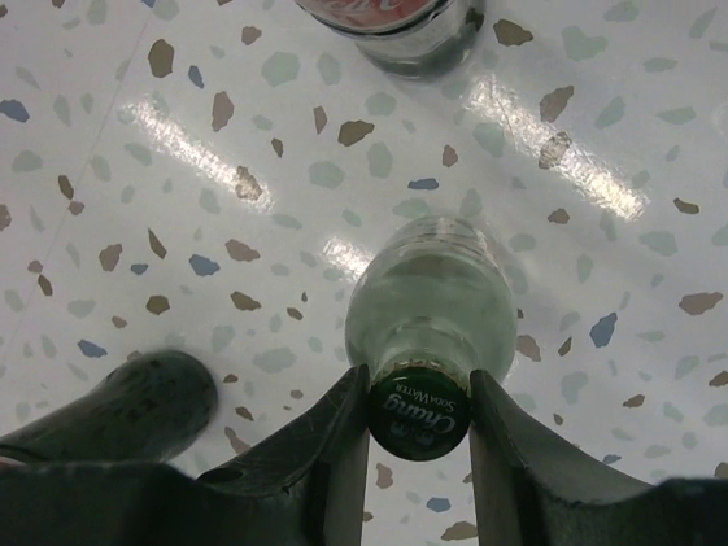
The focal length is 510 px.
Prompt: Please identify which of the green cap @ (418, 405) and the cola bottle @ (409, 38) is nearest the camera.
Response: The green cap

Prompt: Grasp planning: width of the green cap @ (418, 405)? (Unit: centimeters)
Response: 2.6cm

